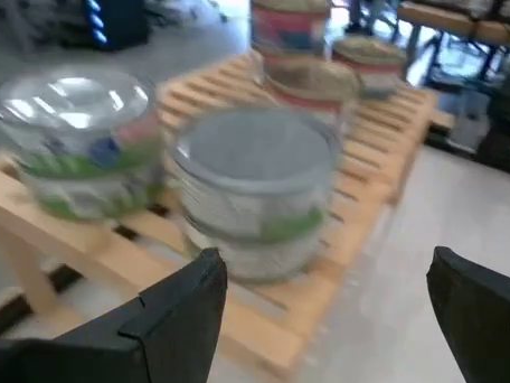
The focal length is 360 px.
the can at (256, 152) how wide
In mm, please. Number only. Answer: 71
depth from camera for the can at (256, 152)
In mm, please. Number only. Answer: 179
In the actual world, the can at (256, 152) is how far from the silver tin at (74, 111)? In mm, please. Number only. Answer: 101
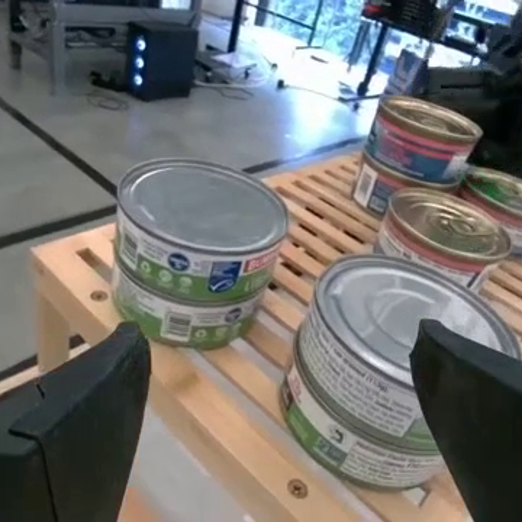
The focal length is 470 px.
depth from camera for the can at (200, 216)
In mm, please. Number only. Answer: 222
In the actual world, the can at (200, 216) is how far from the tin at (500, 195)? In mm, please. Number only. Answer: 299
